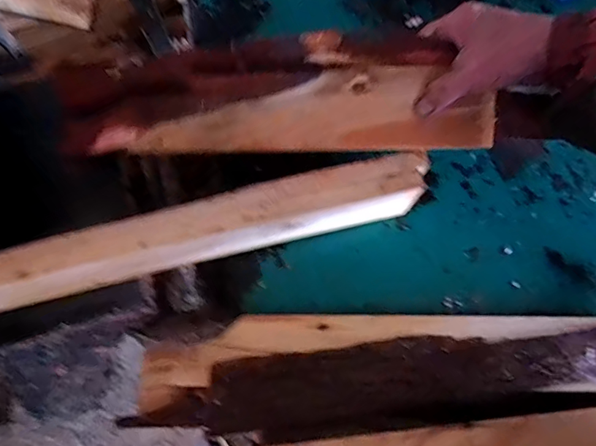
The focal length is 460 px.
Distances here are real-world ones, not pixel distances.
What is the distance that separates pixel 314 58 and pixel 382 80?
6.9 centimetres

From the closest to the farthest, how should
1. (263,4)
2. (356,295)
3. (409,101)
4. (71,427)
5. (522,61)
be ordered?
(522,61)
(409,101)
(356,295)
(71,427)
(263,4)

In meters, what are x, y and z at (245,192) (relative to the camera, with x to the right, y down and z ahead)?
(-0.047, -0.028, 0.416)

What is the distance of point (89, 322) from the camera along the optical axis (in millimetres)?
452

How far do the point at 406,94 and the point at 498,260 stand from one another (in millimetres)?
199

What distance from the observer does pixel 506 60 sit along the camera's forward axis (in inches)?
14.82

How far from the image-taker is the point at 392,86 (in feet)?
1.366

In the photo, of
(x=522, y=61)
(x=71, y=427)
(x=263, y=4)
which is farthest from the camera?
(x=263, y=4)

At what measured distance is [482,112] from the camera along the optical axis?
41.2cm

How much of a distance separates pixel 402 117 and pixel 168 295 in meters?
0.290

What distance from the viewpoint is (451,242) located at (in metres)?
0.482

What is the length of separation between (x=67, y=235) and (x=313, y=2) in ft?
1.349

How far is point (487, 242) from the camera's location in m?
0.481

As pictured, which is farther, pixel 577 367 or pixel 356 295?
pixel 356 295

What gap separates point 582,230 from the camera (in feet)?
1.580

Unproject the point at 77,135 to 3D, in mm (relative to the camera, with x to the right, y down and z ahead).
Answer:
(-241, -95, 502)

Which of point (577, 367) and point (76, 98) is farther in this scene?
point (76, 98)

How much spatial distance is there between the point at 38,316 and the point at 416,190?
14.69 inches

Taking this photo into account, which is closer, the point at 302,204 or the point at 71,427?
the point at 302,204

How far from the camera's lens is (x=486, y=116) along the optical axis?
0.411m

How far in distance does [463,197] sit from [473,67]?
154 millimetres

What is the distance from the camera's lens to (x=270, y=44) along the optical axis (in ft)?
1.441

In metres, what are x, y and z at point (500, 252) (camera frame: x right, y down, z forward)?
(0.210, 0.031, 0.478)
